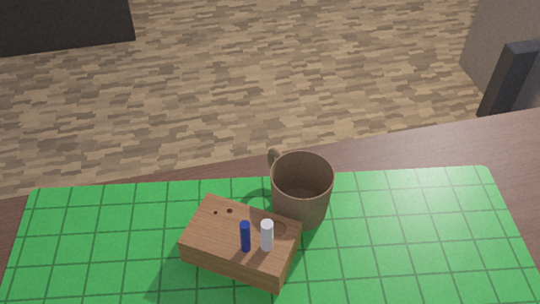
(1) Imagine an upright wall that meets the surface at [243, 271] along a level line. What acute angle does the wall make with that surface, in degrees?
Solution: 0 degrees.
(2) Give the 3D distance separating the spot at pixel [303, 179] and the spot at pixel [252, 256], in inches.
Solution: 6 in.
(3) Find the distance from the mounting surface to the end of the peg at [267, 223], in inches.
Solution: 2 in.
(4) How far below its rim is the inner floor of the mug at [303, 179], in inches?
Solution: 3 in.
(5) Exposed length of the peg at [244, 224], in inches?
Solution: 2 in.
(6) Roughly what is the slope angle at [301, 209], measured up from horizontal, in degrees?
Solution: 87 degrees.
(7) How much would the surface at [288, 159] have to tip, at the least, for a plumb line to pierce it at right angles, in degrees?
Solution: 87 degrees.
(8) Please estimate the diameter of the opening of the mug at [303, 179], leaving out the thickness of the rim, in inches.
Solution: 3 in.
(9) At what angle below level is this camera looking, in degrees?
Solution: 47 degrees.
